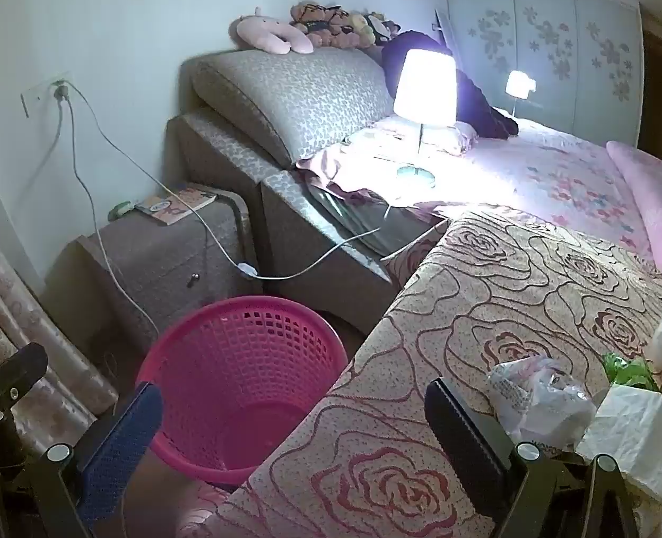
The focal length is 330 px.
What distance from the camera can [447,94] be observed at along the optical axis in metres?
0.691

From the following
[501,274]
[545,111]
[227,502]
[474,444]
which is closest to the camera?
[474,444]

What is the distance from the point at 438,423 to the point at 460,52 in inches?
150.84

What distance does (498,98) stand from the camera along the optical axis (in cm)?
279.3

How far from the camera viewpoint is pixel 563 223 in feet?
2.217

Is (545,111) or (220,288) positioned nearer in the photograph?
(220,288)

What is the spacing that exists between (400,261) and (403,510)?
1.258ft

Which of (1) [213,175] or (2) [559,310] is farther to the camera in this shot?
(1) [213,175]

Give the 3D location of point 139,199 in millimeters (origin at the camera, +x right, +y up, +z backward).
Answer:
(-656, 255, -983)

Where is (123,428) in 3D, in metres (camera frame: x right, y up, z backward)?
(-0.054, -0.042, -0.066)

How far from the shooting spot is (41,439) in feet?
1.304

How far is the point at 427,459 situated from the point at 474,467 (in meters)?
0.108

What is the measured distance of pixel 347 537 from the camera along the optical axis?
0.124m

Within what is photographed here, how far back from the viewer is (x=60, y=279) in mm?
801

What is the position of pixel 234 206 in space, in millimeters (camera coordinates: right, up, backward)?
(-279, 185, -916)

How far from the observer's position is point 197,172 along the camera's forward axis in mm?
1038

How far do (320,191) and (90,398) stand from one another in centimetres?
89.3

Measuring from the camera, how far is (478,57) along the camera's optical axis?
267.3 cm

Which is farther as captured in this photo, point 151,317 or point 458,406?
point 151,317

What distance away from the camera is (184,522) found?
152 mm

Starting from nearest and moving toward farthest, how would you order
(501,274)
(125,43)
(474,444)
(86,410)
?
(474,444)
(501,274)
(86,410)
(125,43)

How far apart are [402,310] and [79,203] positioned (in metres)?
1.037

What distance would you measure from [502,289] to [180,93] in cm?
117.1
